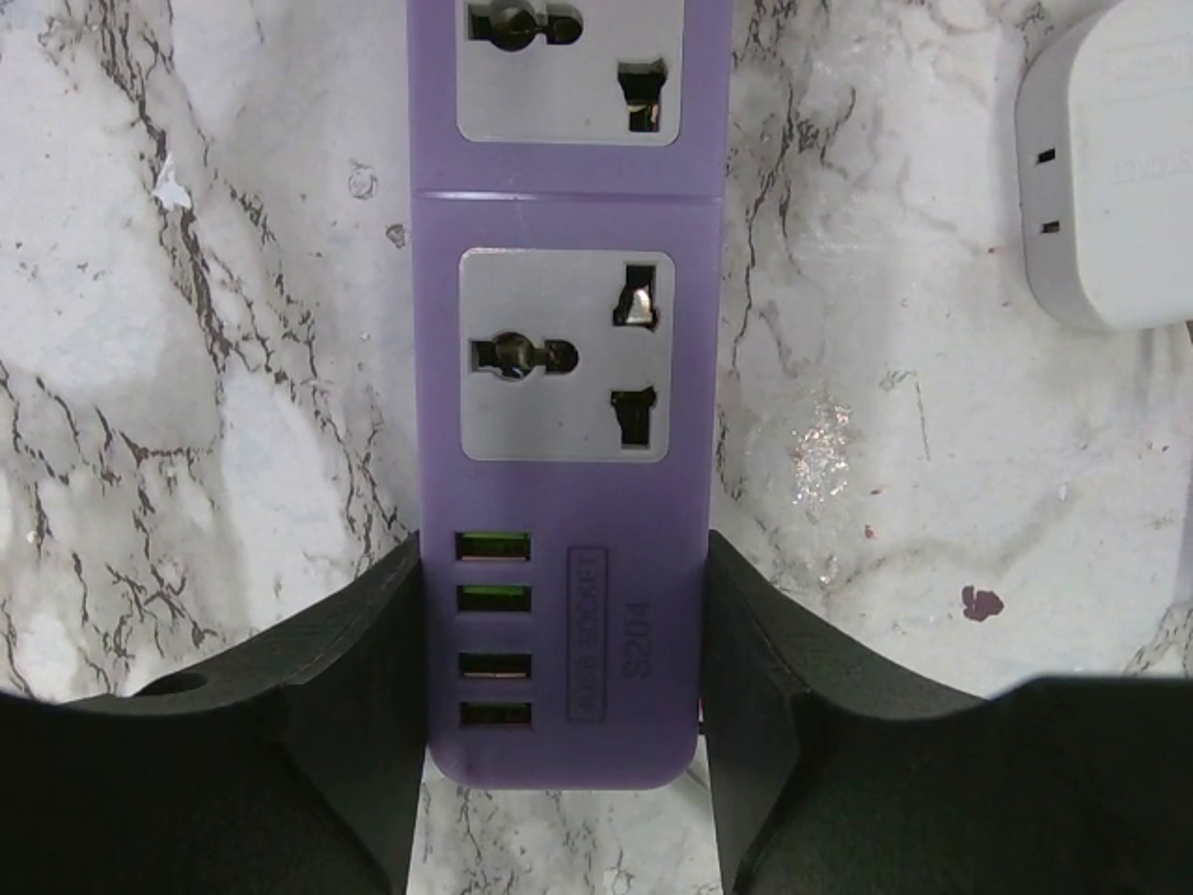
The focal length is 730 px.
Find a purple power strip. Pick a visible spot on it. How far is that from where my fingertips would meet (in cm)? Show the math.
Where the fingertips would meet: pixel (569, 549), depth ≈ 14.9 cm
Purple power strip: pixel (599, 616), depth ≈ 12.6 cm
Ahead = object depth − fingertip depth = 12.6 − 14.9 = -2.3 cm
Right of the fingertips ≈ 0.6 cm
Down from the fingertips ≈ 0.9 cm
Distance = √(ahead² + right² + down²) = √((-2.3)² + 0.6² + 0.9²) = 2.5 cm
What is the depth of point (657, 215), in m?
0.112
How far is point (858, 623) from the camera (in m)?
0.159
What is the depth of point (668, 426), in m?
0.119
